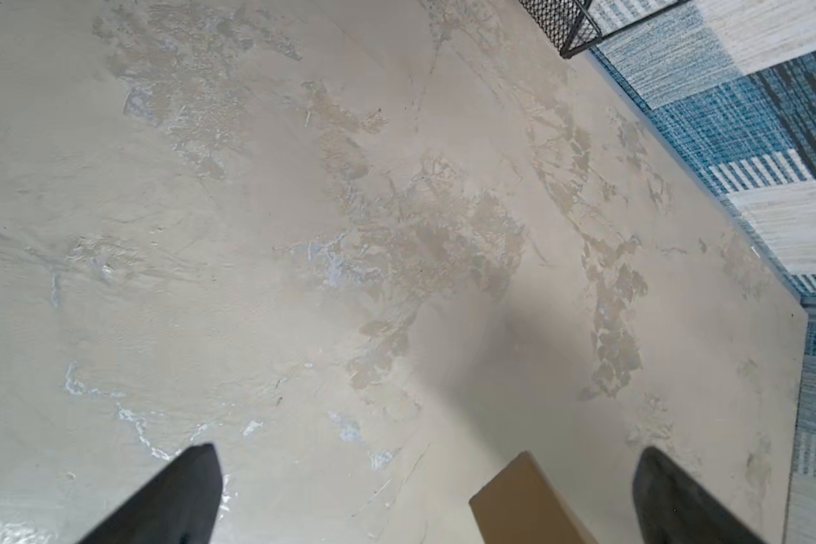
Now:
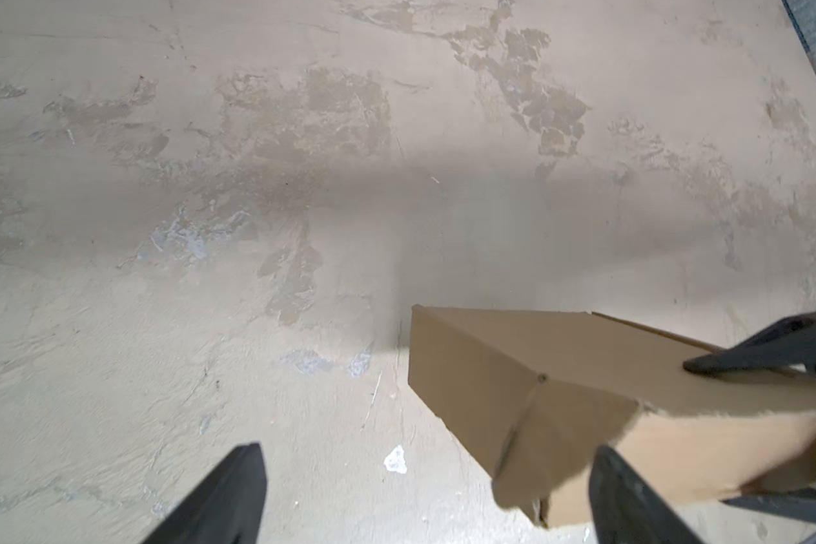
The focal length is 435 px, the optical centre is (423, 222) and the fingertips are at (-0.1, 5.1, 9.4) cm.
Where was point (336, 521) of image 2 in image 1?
out of view
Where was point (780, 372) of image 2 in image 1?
out of view
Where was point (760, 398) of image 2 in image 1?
out of view
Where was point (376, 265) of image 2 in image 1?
[439, 383]
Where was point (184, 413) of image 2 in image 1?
[243, 407]
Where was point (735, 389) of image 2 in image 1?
out of view
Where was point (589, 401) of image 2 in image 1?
out of view
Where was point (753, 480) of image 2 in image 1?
out of view
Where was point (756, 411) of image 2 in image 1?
out of view
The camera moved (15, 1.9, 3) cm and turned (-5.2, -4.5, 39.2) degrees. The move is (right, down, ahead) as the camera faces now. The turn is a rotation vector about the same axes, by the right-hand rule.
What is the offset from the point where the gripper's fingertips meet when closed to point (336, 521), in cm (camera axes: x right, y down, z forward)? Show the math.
Match in image 1: out of view, so can't triangulate
Depth by eye ≈ 29.6 cm
Right of the camera ≈ -5.9 cm
Down from the camera ≈ 19.1 cm
From the fingertips = (right, down, depth) − fingertips = (-5.9, 19.1, 29.6) − (-0.1, 5.1, 9.4) = (-5.8, 14.0, 20.2) cm
Between the fingers? no
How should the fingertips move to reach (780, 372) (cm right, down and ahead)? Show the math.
Match in image 1: out of view, so can't triangulate
Depth by eye ≈ 20.8 cm
Right of the camera ≈ 17.2 cm
Down from the camera ≈ 6.7 cm
From the fingertips = (right, down, depth) − fingertips = (17.2, 6.7, 20.8) − (-0.1, 5.1, 9.4) = (17.3, 1.6, 11.4) cm
Between the fingers? no
